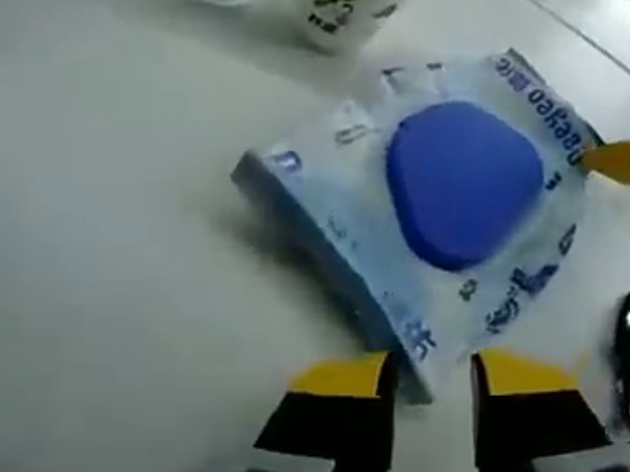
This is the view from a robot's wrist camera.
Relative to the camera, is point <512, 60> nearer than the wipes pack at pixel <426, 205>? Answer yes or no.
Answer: no
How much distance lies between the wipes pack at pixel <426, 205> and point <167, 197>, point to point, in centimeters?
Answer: That's roughly 10 centimeters.
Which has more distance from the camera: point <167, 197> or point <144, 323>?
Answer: That would be point <167, 197>.
